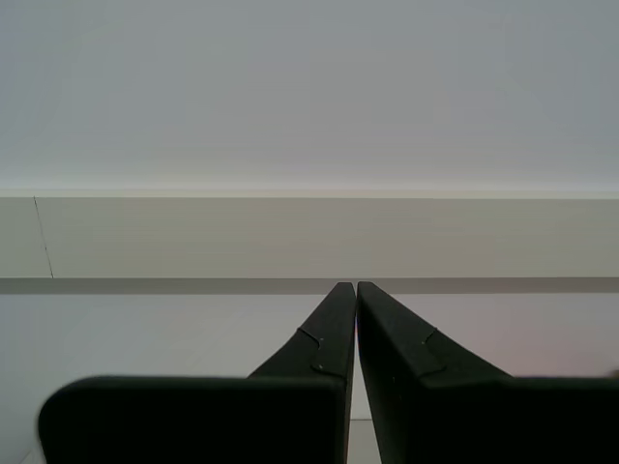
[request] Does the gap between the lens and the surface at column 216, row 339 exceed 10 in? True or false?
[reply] True.
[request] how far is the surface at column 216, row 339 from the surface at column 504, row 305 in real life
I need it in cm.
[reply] About 38.6 cm.
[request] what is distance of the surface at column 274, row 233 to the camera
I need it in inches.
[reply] About 17.4 in.
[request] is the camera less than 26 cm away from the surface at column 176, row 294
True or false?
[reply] False.
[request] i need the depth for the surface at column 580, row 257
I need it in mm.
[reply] About 459 mm.
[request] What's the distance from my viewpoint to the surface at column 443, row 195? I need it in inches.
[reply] About 17.0 in.
